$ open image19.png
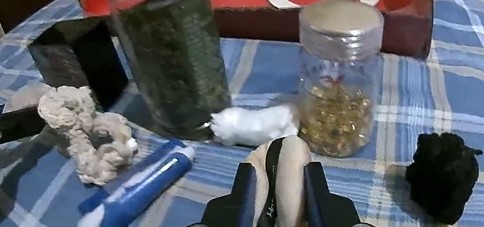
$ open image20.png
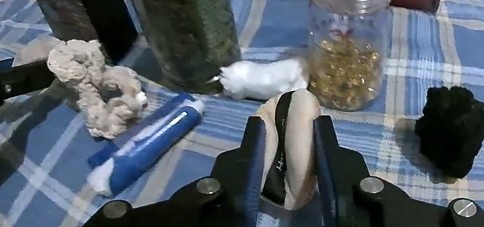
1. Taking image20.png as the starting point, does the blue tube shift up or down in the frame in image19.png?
Down.
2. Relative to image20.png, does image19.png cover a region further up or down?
Up.
